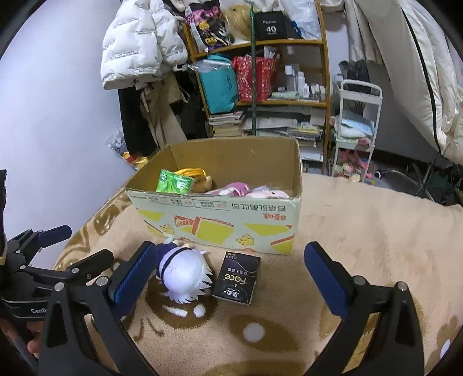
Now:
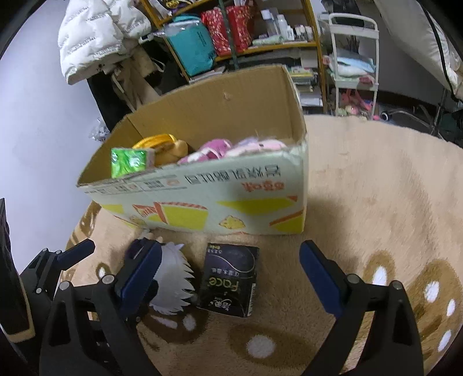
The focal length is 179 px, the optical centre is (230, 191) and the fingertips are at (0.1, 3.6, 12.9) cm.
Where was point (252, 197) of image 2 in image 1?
[265, 223]
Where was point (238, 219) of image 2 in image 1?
[251, 237]
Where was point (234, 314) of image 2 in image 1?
[240, 300]
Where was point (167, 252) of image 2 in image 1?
[194, 254]
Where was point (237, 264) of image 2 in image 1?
[246, 266]
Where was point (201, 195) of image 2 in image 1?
[235, 217]
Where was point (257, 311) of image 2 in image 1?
[254, 304]
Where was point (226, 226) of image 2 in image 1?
[240, 242]
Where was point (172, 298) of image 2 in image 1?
[192, 287]
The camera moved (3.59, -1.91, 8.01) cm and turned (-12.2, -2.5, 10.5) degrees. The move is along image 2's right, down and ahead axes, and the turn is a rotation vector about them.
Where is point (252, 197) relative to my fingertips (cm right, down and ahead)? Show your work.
In image 1: (265, 223)
Lens distortion: too large to triangulate
Estimated depth ≈ 11.5 cm
Right of the camera = (x − centre x) × depth ÷ focal length = (252 − 230) × 11.5 ÷ 179 = 1.4 cm
Down from the camera = (y − centre y) × depth ÷ focal length = (197 − 191) × 11.5 ÷ 179 = 0.4 cm
Offset = (right, down, depth) − fingertips = (1.4, 0.4, 11.5) − (0.1, 3.6, 12.9) = (1.3, -3.2, -1.4) cm
Between the fingers? no
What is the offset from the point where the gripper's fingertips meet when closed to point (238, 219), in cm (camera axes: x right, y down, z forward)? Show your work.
In image 1: (251, 237)
Lens distortion: small
With the camera's turn undone = (251, 237) rotated by (12.2, 2.5, -10.5) degrees = (263, 193)
Parallax in y = 193 − 219 = -26 px
Pixels from centre = 193 − 191 = 2 px
Depth = (focal length × move down − pixels from centre × move ahead) ÷ parallax = (179 × (-1.91) − 2 × 8.01) ÷ (-26) = (-341.89 − 16.02) ÷ (-26) = -357.91 ÷ (-26) = 13.8 cm
Right of the camera = (x − centre x) × depth ÷ focal length = (238 − 230) × 13.8 ÷ 179 = 0.6 cm
Down from the camera = (y − centre y) × depth ÷ focal length = (219 − 191) × 13.8 ÷ 179 = 2.2 cm
Offset = (right, down, depth) − fingertips = (0.6, 2.2, 13.8) − (0.1, 3.6, 12.9) = (0.5, -1.4, 0.9) cm
Between the fingers? maybe
